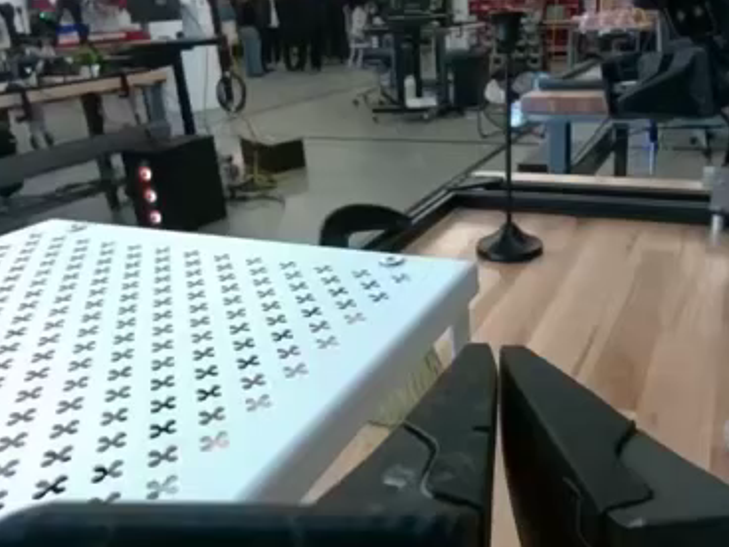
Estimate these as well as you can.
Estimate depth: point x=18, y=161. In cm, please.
Approximately 359.7 cm.
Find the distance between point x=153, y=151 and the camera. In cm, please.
The camera is 375.6 cm from point x=153, y=151.
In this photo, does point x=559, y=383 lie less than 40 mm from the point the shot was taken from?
nope
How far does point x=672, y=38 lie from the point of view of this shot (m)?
0.518 m.
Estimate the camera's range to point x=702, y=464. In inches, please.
Looks like 13.4 in.
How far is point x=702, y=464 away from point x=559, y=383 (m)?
0.317 m
